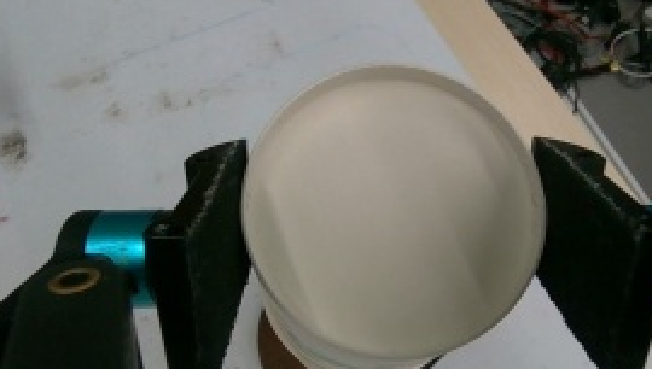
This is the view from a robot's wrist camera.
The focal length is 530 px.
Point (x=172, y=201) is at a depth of 14.6 inches.
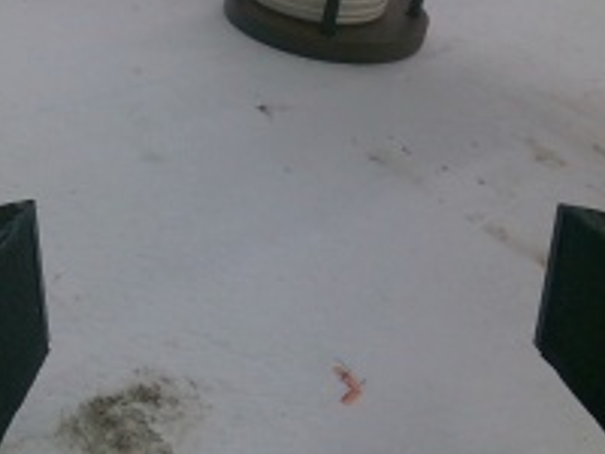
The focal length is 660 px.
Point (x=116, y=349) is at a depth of 6.1 inches.
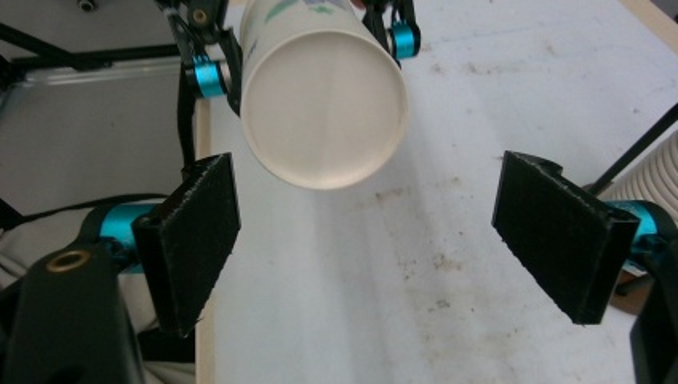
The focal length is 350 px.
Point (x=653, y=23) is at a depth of 16.4 inches.
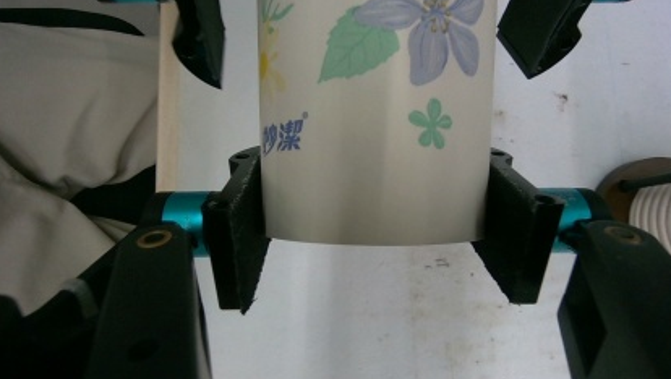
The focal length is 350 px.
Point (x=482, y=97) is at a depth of 2.7 inches.
